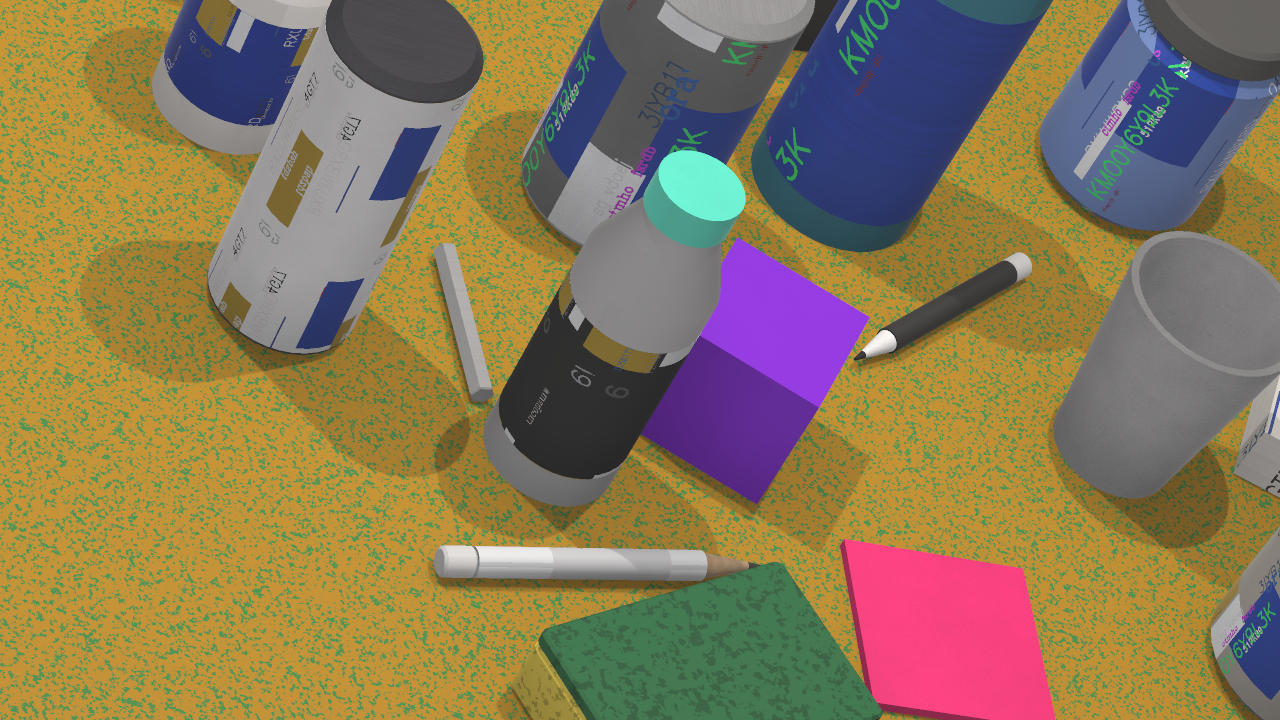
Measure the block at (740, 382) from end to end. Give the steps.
Actual size ~ 7.5 cm
Endpoints: (692, 464), (804, 278)
Apparent size = sqrt((804 - 692)**2 + (464 - 278)**2) = 217 px
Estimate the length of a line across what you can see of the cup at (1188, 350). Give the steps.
Actual size ~ 9.9 cm
Endpoints: (1117, 496), (1238, 250)
Apparent size = sqrt((1238 - 1117)**2 + (496 - 250)**2) = 274 px
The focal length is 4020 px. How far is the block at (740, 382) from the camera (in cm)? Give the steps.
Distance from the camera = focal length * actual size / apparent size = 4020 * 7.5 / 217 = 138.9 cm
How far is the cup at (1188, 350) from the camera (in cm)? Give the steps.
Distance from the camera = focal length * actual size / apparent size = 4020 * 9.9 / 274 = 145.2 cm
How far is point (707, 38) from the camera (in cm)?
136.2
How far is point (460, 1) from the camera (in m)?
1.50
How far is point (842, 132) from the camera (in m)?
1.46
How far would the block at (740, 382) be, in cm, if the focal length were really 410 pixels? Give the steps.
Distance from the camera = focal length * actual size / apparent size = 410 * 7.5 / 217 = 14.2 cm
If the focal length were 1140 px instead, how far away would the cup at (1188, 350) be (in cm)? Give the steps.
Distance from the camera = focal length * actual size / apparent size = 1140 * 9.9 / 274 = 41.2 cm
